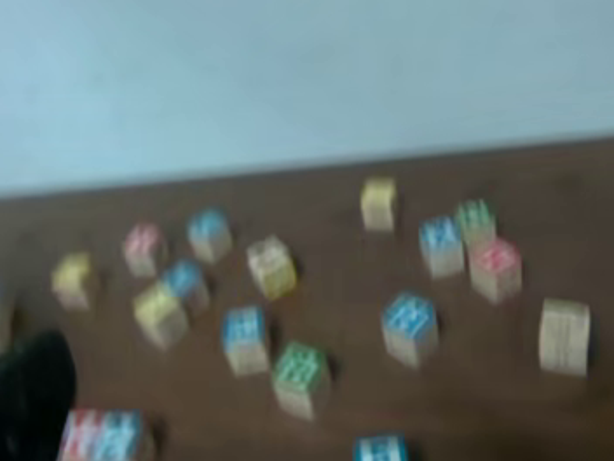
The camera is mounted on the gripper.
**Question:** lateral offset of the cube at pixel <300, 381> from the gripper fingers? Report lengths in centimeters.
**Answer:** left 3.1 cm

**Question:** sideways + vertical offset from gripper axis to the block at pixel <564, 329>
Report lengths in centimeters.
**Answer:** right 14.6 cm, then down 18.7 cm

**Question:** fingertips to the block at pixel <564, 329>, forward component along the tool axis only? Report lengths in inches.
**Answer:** approximately 8.9 in

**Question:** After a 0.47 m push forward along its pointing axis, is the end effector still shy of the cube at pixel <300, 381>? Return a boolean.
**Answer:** false

